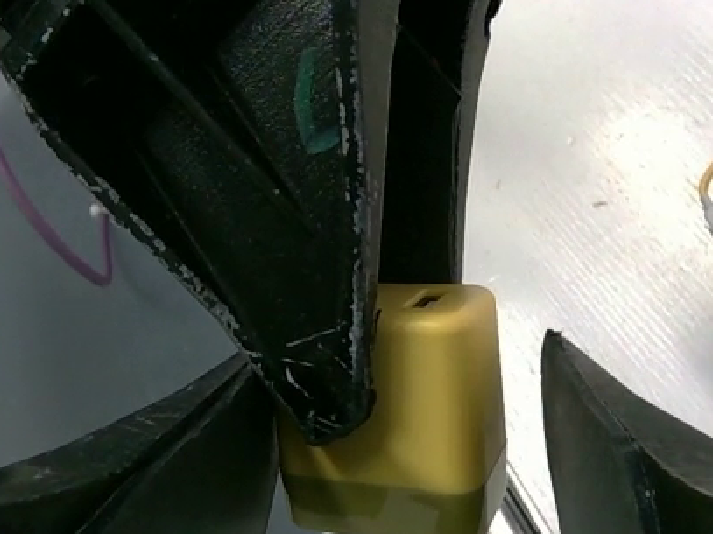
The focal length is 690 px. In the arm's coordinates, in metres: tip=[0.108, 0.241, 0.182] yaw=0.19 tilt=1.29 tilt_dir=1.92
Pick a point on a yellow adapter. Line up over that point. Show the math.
Yellow adapter: pixel (419, 478)
Where the gripper would land: (415, 351)
Error right in the picture ≈ 0.014 m
Error up in the picture ≈ -0.028 m
Picture right, in the arm's axes = (cos(yaw), sin(yaw)) = (cos(0.19), sin(0.19)) = (0.982, 0.189)
Picture up, in the arm's axes = (-sin(yaw), cos(yaw)) = (-0.189, 0.982)
Move = error right × picture right + error up × picture up = 0.014 × (0.982, 0.189) + (-0.028) × (-0.189, 0.982) = (0.019, -0.025) m
New position = tip + move = (0.108, 0.241) + (0.019, -0.025) = (0.127, 0.216) m
Length of the move = √(0.019² + (-0.025)²) = 0.031 m
Already lined up (within 0.02 m)? 0.031 ≥ 0.02, so no
